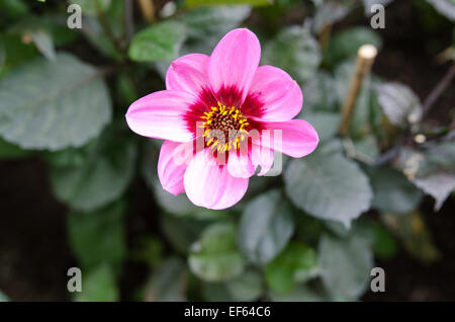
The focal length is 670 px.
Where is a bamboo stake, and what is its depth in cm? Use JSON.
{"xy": [357, 84], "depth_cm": 41.6}
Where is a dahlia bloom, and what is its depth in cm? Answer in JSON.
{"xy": [221, 122], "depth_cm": 31.2}
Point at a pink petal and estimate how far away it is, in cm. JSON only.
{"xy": [235, 61], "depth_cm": 28.7}
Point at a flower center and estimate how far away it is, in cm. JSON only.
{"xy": [224, 128], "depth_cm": 31.1}
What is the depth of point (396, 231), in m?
0.50
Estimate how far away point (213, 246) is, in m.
0.42
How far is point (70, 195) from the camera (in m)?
0.46
